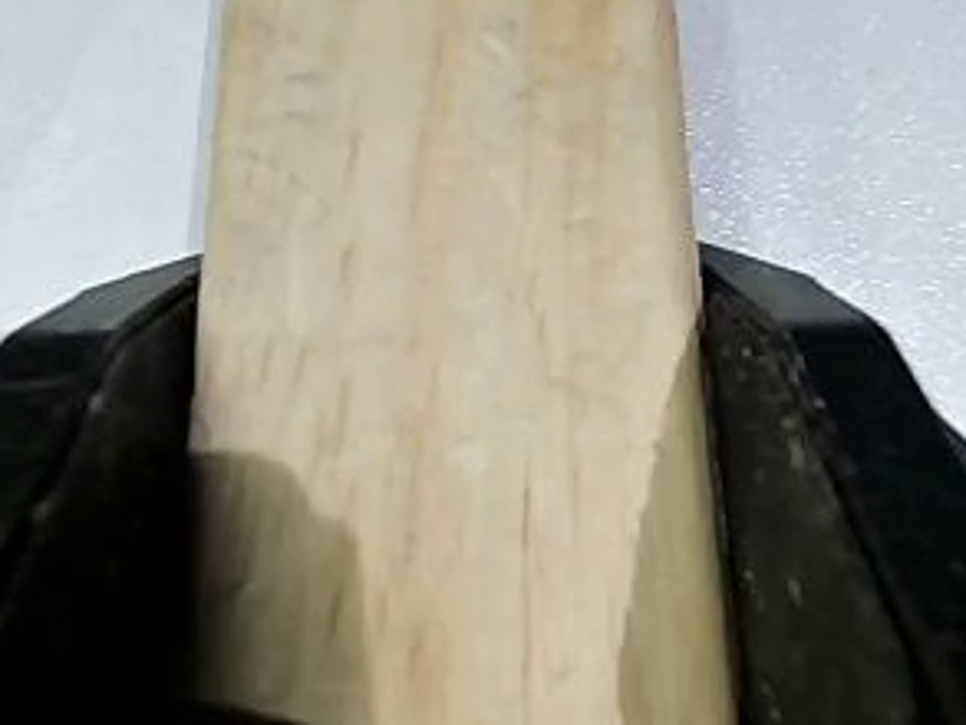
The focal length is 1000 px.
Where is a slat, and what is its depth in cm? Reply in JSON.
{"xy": [459, 575], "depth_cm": 7.7}
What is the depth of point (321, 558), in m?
0.078
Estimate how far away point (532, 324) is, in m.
0.083
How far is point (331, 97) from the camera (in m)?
0.093
